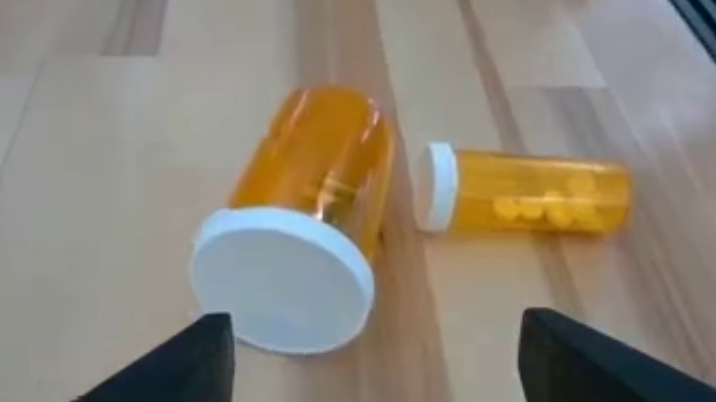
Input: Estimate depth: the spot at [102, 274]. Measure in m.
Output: About 0.194 m
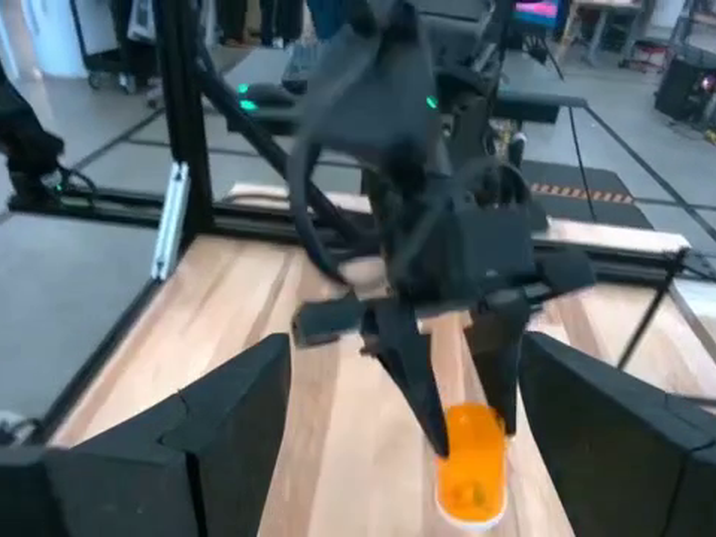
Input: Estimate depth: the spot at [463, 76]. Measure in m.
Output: About 0.293 m
